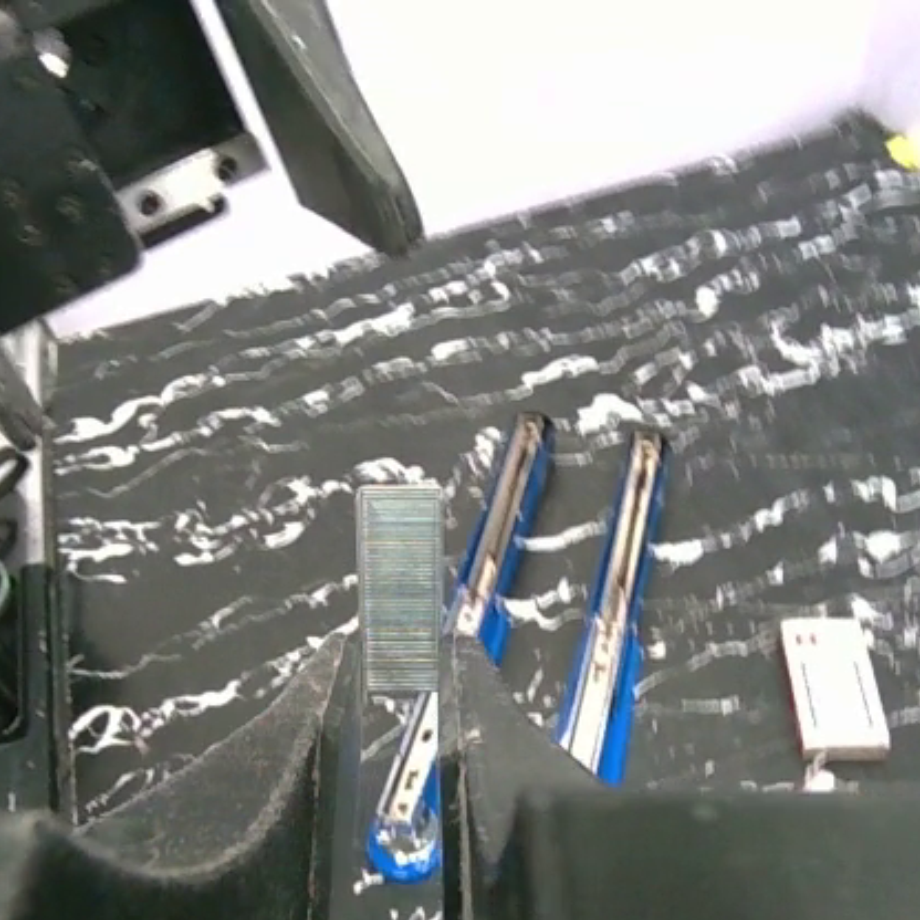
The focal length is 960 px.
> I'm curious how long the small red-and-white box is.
7.4cm.
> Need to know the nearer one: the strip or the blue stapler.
The strip.
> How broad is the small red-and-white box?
4.0cm.
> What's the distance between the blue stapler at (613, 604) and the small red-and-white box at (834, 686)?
11.2cm.
